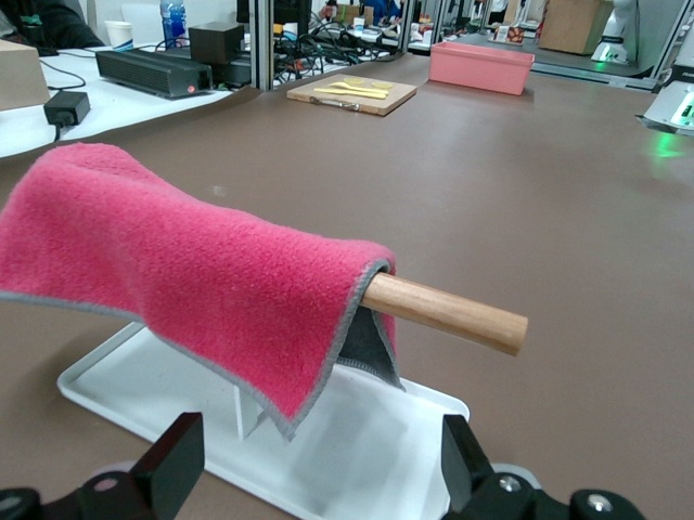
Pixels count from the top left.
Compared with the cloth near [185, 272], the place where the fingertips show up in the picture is lower.
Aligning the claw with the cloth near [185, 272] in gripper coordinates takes 6.0 cm to the left and 5.7 cm up.
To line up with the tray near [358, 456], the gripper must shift right.
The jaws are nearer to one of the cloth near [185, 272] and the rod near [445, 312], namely the rod.
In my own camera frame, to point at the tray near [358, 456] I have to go down.
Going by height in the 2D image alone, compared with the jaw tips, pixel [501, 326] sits higher.
